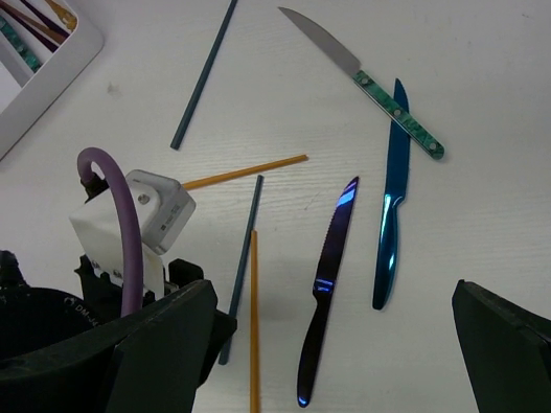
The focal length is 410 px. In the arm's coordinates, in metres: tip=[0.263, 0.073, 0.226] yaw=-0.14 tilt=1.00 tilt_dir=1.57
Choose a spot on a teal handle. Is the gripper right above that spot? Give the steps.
Teal handle: pixel (374, 92)
Going straight down, the gripper lands at: (389, 286)
Gap right in the image: about -0.008 m
Gap up in the image: about 0.179 m
Image right, in the arm's axes = (cos(yaw), sin(yaw)) = (cos(-0.14), sin(-0.14)) = (0.990, -0.140)
Image up, in the arm's axes = (-sin(yaw), cos(yaw)) = (0.140, 0.990)
Move = gap right * image right + gap up * image up = -0.008 * (0.990, -0.140) + 0.179 * (0.140, 0.990) = (0.017, 0.178) m
Goal = tip + move = (0.263, 0.073) + (0.017, 0.178) = (0.280, 0.251) m
Distance to move = sqrt(0.017^2 + 0.178^2) = 0.179 m
Lined up (within 0.02 m)? 0.179 >= 0.02, so no
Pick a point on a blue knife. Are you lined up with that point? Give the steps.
Blue knife: pixel (398, 145)
Going straight down, the gripper lands at: (389, 286)
Gap right in the image: about 0.012 m
Gap up in the image: about 0.127 m
Image right, in the arm's axes = (cos(yaw), sin(yaw)) = (cos(-0.14), sin(-0.14)) = (0.990, -0.140)
Image up, in the arm's axes = (-sin(yaw), cos(yaw)) = (0.140, 0.990)
Move = gap right * image right + gap up * image up = 0.012 * (0.990, -0.140) + 0.127 * (0.140, 0.990) = (0.030, 0.124) m
Goal = tip + move = (0.263, 0.073) + (0.030, 0.124) = (0.293, 0.197) m
Distance to move = sqrt(0.030^2 + 0.124^2) = 0.128 m
Lined up (within 0.02 m)? 0.128 >= 0.02, so no
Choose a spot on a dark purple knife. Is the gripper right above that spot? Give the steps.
Dark purple knife: pixel (336, 238)
Going straight down, the gripper lands at: (389, 286)
Gap right in the image: about -0.048 m
Gap up in the image: about 0.044 m
Image right, in the arm's axes = (cos(yaw), sin(yaw)) = (cos(-0.14), sin(-0.14)) = (0.990, -0.140)
Image up, in the arm's axes = (-sin(yaw), cos(yaw)) = (0.140, 0.990)
Move = gap right * image right + gap up * image up = -0.048 * (0.990, -0.140) + 0.044 * (0.140, 0.990) = (-0.041, 0.050) m
Goal = tip + move = (0.263, 0.073) + (-0.041, 0.050) = (0.222, 0.123) m
Distance to move = sqrt((-0.041)^2 + 0.050^2) = 0.065 m
Lined up (within 0.02 m)? 0.065 >= 0.02, so no
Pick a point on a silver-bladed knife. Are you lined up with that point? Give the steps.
Silver-bladed knife: pixel (330, 46)
Going straight down, the gripper lands at: (389, 286)
Gap right in the image: about -0.051 m
Gap up in the image: about 0.234 m
Image right, in the arm's axes = (cos(yaw), sin(yaw)) = (cos(-0.14), sin(-0.14)) = (0.990, -0.140)
Image up, in the arm's axes = (-sin(yaw), cos(yaw)) = (0.140, 0.990)
Move = gap right * image right + gap up * image up = -0.051 * (0.990, -0.140) + 0.234 * (0.140, 0.990) = (-0.018, 0.239) m
Goal = tip + move = (0.263, 0.073) + (-0.018, 0.239) = (0.245, 0.312) m
Distance to move = sqrt((-0.018)^2 + 0.239^2) = 0.240 m
Lined up (within 0.02 m)? 0.240 >= 0.02, so no
